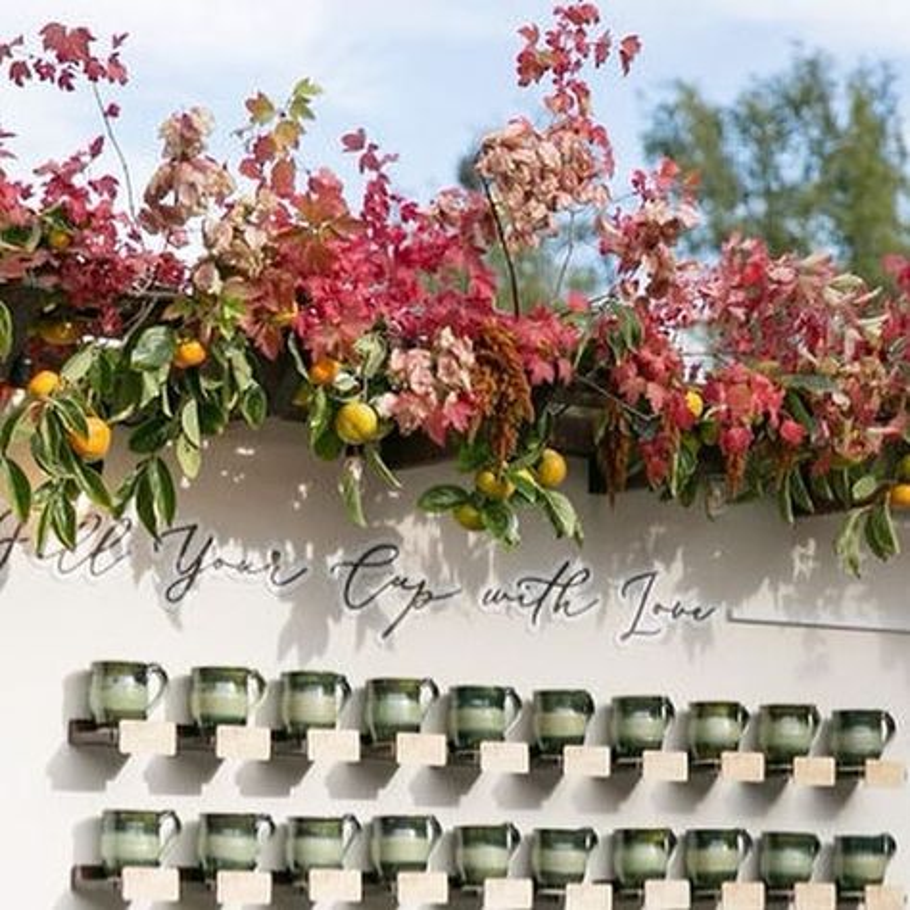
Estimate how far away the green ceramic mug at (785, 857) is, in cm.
710.4
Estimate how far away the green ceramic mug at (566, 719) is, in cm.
676.0
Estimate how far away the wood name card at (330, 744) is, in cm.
645.4
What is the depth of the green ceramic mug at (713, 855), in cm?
698.3
